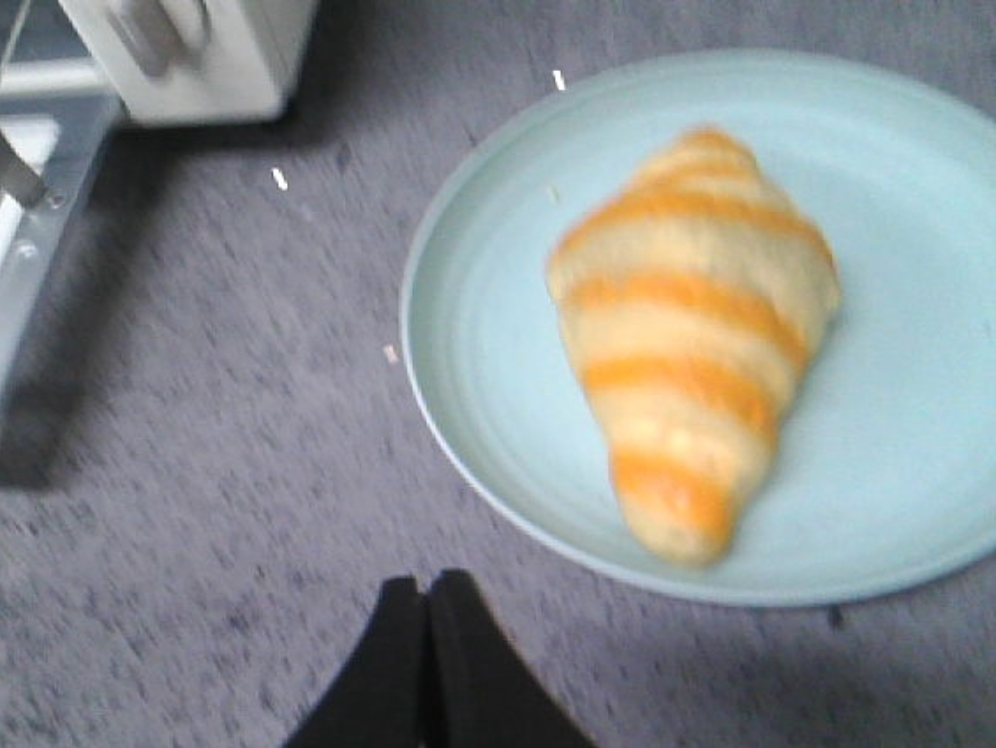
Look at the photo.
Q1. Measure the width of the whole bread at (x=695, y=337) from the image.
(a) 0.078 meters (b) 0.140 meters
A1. a

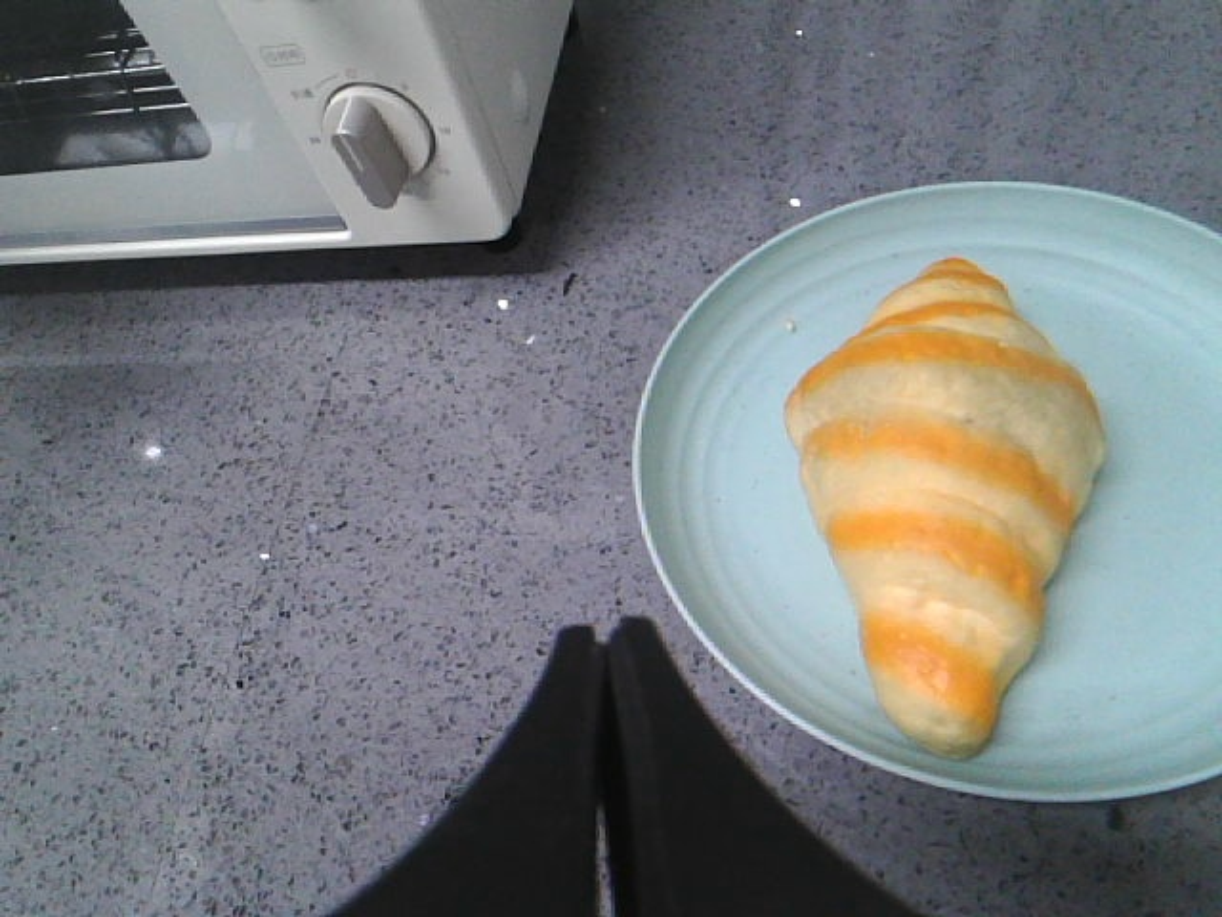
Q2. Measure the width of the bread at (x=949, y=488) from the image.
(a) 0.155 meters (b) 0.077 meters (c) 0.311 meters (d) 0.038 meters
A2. b

